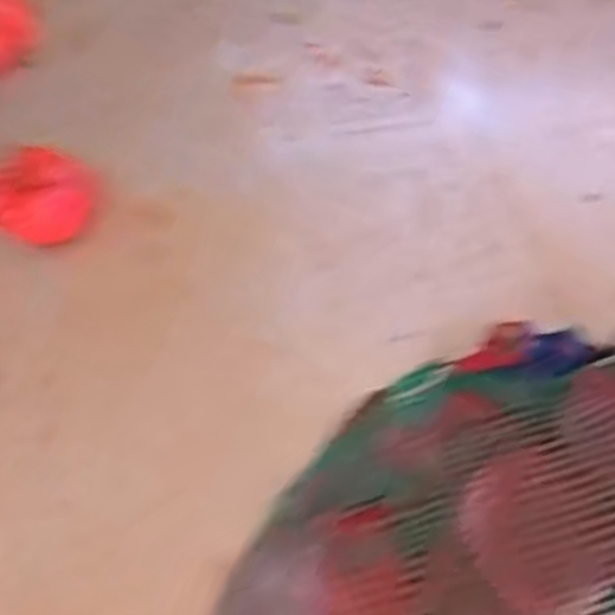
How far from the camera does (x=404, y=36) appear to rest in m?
0.859

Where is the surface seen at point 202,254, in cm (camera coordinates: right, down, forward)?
(-8.9, -5.0, 83.6)

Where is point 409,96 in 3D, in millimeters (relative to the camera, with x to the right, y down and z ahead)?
(94, -197, 844)

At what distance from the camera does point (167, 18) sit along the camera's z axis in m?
0.911

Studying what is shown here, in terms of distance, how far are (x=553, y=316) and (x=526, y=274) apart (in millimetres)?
45

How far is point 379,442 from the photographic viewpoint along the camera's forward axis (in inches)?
23.96

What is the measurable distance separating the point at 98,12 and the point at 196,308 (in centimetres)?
31.7

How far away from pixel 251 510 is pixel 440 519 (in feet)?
0.848

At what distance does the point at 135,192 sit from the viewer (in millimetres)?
854

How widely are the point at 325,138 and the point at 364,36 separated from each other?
11.6cm

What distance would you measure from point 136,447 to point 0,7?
1.417ft

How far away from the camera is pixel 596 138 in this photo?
2.648 ft

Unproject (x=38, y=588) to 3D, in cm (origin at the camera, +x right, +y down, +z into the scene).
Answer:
(-20.1, 21.0, 81.4)

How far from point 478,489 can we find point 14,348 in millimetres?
451

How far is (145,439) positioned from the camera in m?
0.823

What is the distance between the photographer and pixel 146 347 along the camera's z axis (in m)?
0.834

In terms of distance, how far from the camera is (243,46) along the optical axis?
88.8 centimetres

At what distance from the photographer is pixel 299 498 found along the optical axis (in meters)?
0.634
